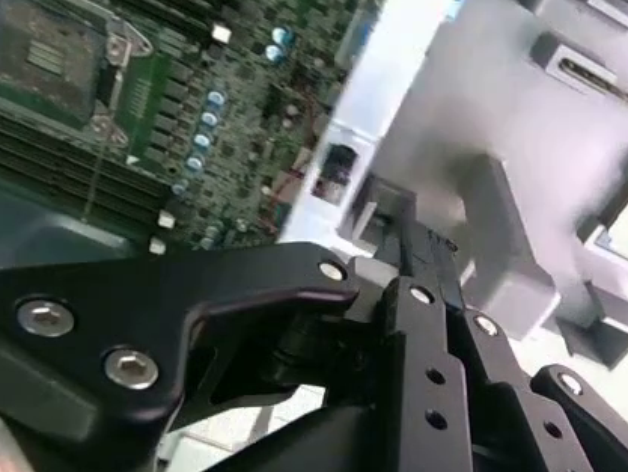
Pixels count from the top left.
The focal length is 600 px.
excess range of point 618,285 relative to point 18,296: 29.8 cm
closer to viewer point 591,445 vs point 411,35: Point 591,445
point 395,246 distance from lens: 15.7 cm
